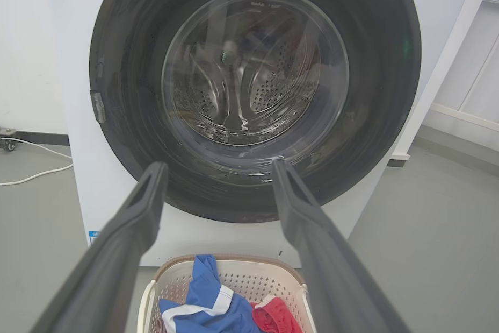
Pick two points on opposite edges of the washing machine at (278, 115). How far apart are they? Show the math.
Real span ≈ 55.5 cm
Endpoints: (65, 115), (407, 115)
Span in the image = 407 - 65 = 342 px
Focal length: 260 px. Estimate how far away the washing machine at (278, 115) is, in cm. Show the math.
Depth = focal length · real span / span in the image = 260 · 55.5 / 342 = 42.2 cm
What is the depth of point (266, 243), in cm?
62.4
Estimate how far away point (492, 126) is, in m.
1.515
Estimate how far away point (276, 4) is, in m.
0.378
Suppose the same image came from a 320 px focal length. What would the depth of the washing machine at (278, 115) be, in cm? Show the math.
Depth = focal length · real span / span in the image = 320 · 55.5 / 342 = 51.9 cm
